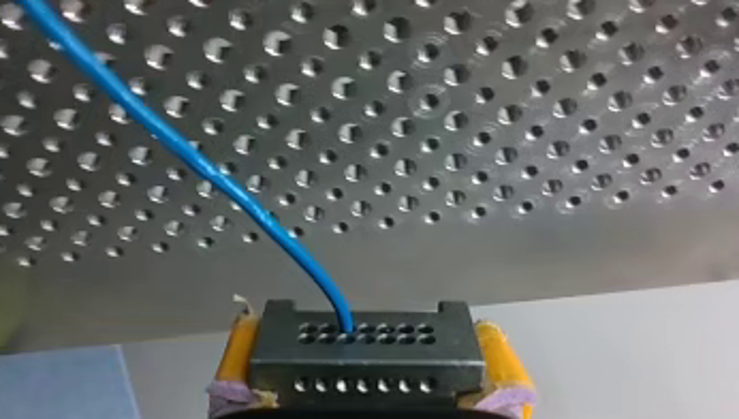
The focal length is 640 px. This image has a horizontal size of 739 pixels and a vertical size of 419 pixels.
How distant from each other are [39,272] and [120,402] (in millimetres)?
271

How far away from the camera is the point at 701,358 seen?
586 mm

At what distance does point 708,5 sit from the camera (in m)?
0.219

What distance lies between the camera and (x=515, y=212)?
0.281 meters

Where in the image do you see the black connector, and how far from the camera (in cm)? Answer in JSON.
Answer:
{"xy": [366, 355], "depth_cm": 11.2}

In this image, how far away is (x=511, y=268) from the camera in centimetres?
30.7

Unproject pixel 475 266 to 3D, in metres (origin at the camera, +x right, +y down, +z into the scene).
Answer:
(0.050, 0.027, 0.304)

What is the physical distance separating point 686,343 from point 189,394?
17.45 inches

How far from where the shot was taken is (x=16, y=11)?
0.207 m

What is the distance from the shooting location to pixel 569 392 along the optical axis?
2.025 ft

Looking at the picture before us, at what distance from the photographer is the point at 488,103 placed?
24.1 cm

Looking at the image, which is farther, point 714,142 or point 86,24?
point 714,142

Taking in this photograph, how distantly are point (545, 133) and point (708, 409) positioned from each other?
0.507 m

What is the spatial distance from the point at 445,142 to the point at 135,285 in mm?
160

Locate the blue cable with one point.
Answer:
[169, 140]

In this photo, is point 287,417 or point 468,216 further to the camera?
point 468,216

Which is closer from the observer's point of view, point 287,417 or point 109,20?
point 287,417

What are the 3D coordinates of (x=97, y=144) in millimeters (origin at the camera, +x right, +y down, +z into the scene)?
(-102, -24, 243)

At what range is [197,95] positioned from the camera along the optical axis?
0.230 meters
